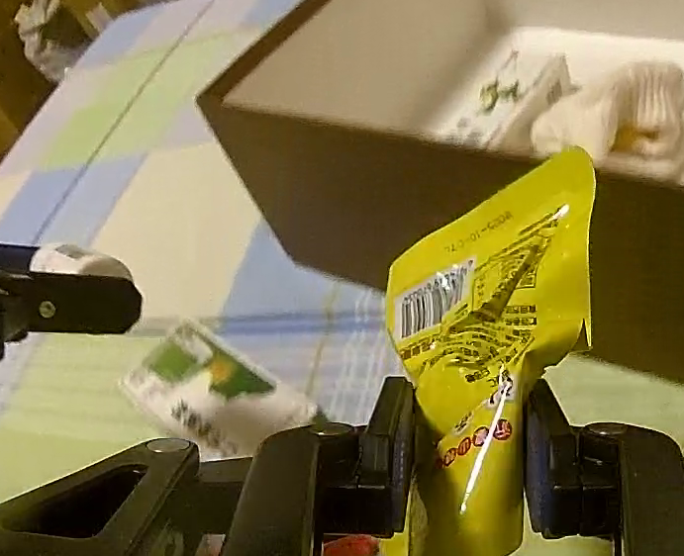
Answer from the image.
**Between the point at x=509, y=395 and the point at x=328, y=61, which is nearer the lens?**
the point at x=509, y=395

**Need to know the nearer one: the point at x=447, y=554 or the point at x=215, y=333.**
the point at x=447, y=554

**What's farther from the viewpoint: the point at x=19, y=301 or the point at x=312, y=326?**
the point at x=312, y=326

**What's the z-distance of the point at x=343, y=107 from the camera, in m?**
0.426 m

